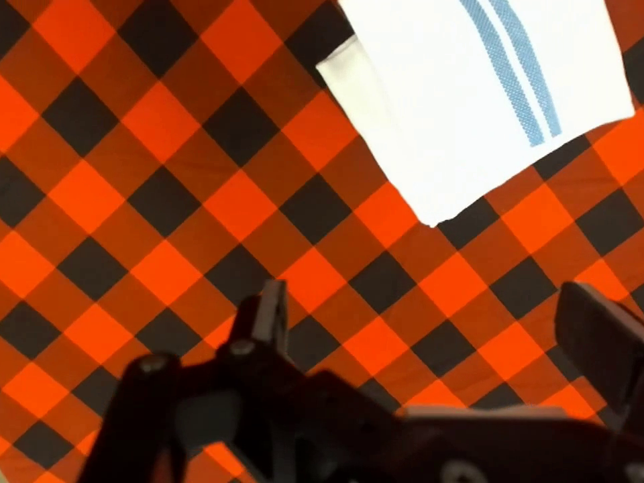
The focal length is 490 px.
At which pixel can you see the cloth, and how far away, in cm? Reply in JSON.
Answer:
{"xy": [468, 101], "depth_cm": 30.1}

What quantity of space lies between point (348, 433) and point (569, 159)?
33.9 cm

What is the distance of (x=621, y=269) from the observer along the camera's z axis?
39.0cm

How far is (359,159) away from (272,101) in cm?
7.3

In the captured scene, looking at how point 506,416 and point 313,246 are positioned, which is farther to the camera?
point 313,246

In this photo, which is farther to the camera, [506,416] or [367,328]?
[367,328]

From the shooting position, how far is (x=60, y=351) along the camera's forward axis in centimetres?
41.3

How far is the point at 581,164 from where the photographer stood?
359 mm

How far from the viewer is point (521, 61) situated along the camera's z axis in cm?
29.1

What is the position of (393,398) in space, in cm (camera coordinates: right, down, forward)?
(6.3, 13.8, 43.1)

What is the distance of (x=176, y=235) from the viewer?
14.82 inches

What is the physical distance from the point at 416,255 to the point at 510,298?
0.088 meters

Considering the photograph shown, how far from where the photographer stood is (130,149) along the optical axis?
354 mm

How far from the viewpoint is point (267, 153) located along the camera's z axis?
35.4 cm

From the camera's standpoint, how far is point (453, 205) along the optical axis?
1.165 ft

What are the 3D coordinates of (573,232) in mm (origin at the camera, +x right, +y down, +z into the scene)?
(194, -7, 378)

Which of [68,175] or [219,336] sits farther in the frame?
[219,336]

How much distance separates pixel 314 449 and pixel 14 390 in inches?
16.87
